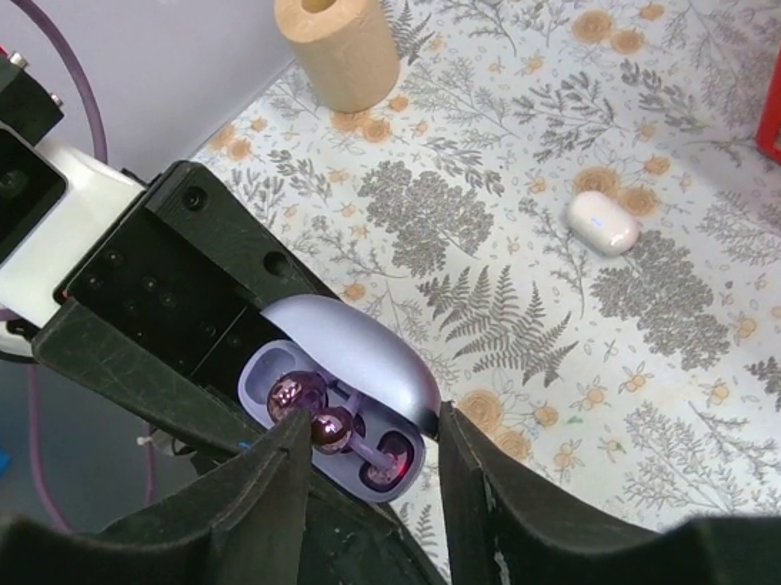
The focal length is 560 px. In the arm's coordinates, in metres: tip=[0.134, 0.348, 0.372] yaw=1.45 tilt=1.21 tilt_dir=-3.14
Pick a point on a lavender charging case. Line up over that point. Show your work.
Lavender charging case: pixel (337, 341)
Going straight down, the gripper lands at: (394, 431)
Error right in the image ≈ -0.009 m
Error up in the image ≈ 0.021 m
Image right, in the arm's axes = (cos(yaw), sin(yaw)) = (cos(1.45), sin(1.45)) = (0.121, 0.993)
Image up, in the arm's axes = (-sin(yaw), cos(yaw)) = (-0.993, 0.121)
Move = error right · image right + error up · image up = -0.009 · (0.121, 0.993) + 0.021 · (-0.993, 0.121) = (-0.022, -0.006) m
New position = tip + move = (0.134, 0.348) + (-0.022, -0.006) = (0.112, 0.342) m
Distance to move = √((-0.022)² + (-0.006)²) = 0.023 m
Already lined up (within 0.02 m)? 0.023 ≥ 0.02, so no
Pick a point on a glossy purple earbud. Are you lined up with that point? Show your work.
Glossy purple earbud: pixel (299, 388)
Going straight down, the gripper lands at: (394, 431)
Error right in the image ≈ -0.025 m
Error up in the image ≈ 0.011 m
Image right, in the arm's axes = (cos(yaw), sin(yaw)) = (cos(1.45), sin(1.45)) = (0.121, 0.993)
Image up, in the arm's axes = (-sin(yaw), cos(yaw)) = (-0.993, 0.121)
Move = error right · image right + error up · image up = -0.025 · (0.121, 0.993) + 0.011 · (-0.993, 0.121) = (-0.014, -0.023) m
New position = tip + move = (0.134, 0.348) + (-0.014, -0.023) = (0.120, 0.325) m
Distance to move = √((-0.014)² + (-0.023)²) = 0.027 m
Lined up (within 0.02 m)? 0.027 ≥ 0.02, so no
